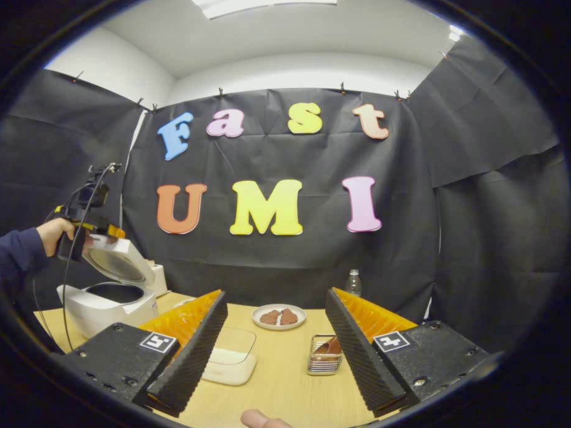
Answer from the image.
So how far away from us is the spot at <171, 117> in this picture? -> Around 102.2 centimetres.
So how far away from us is the spot at <337, 286> in this picture? -> Around 86.9 centimetres.
So how far away from us is the spot at <353, 229> in this picture? -> Around 90.0 centimetres.
